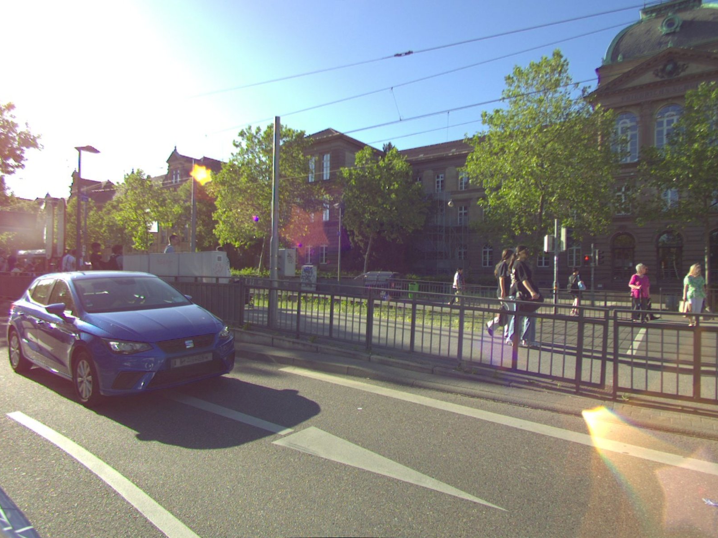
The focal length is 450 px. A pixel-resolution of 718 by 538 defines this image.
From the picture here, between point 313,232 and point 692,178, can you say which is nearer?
point 692,178

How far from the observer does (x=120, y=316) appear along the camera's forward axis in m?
5.31

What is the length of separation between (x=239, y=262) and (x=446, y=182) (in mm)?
29642

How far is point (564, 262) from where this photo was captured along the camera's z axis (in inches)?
1916

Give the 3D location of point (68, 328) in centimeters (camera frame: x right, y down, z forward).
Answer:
(-336, 67, 506)

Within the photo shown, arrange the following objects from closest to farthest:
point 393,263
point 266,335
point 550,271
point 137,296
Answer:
point 137,296 < point 266,335 < point 393,263 < point 550,271

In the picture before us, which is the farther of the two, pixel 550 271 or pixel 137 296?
pixel 550 271

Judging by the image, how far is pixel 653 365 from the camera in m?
6.96

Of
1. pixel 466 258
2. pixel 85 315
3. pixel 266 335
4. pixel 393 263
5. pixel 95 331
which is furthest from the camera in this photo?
pixel 466 258

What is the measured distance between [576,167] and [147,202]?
26626mm

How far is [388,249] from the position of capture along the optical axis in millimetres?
45779

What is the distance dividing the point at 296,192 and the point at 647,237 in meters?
31.6

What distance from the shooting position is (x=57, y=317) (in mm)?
5368

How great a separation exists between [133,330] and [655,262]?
46089 millimetres

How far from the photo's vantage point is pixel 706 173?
23539mm

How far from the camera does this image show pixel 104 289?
7.63 metres

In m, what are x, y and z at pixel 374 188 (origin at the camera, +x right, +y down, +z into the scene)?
(1.08, -5.85, 33.26)

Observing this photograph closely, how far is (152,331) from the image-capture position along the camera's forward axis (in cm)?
504

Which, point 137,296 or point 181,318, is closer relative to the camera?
point 181,318

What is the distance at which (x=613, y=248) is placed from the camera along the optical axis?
4354cm

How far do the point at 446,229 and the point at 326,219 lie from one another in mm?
15252

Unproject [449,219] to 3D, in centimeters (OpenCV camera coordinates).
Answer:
(1119, -598, 5614)

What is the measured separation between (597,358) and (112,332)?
6.98 metres
